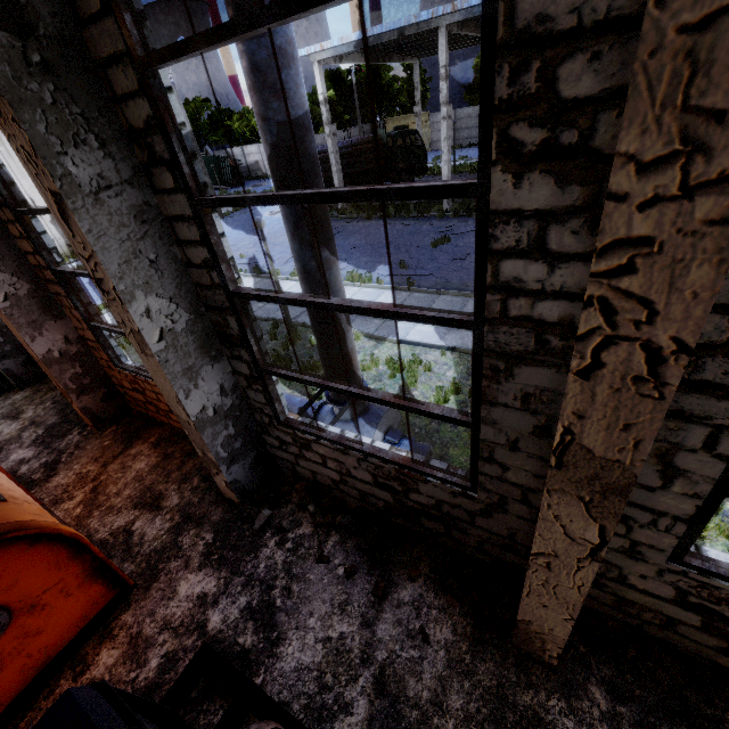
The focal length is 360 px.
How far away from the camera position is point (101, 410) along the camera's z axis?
26.2ft

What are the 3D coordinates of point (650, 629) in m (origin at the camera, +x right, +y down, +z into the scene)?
(2.93, 2.70, 3.72)

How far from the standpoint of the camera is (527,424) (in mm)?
3031

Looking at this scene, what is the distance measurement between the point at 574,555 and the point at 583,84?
8.97 ft

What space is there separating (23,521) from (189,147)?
14.3ft

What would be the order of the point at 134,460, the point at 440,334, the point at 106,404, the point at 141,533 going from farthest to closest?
the point at 440,334
the point at 106,404
the point at 134,460
the point at 141,533

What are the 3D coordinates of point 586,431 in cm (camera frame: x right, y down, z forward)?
(113, 34, 187)

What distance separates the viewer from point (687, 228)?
1.23 meters

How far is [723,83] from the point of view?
1017mm

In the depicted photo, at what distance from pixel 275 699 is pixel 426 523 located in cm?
246

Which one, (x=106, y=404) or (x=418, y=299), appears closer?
(x=106, y=404)

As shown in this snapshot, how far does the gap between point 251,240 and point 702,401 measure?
73.7 feet

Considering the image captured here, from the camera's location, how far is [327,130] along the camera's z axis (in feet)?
69.1

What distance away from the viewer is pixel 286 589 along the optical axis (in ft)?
15.2

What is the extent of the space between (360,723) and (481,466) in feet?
9.13

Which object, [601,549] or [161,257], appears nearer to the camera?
[601,549]

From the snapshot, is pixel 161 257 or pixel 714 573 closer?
pixel 714 573

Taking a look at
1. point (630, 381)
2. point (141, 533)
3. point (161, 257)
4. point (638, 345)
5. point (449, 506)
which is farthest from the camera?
point (141, 533)

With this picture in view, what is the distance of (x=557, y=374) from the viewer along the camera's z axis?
264 centimetres

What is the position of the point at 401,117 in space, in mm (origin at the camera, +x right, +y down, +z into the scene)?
(4361, -29050, 42938)

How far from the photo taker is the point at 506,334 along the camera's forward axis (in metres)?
2.67

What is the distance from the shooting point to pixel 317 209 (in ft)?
14.0

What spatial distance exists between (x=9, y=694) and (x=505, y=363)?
6.41 metres
